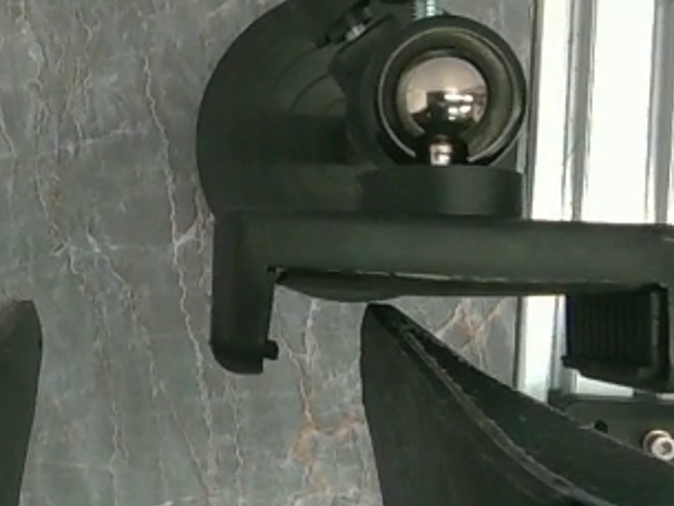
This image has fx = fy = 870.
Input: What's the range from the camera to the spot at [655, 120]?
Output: 32.5 cm
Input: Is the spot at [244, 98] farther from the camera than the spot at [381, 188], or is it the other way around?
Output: the spot at [244, 98]
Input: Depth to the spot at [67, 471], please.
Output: 31.8 cm
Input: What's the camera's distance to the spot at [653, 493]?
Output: 7.4 cm
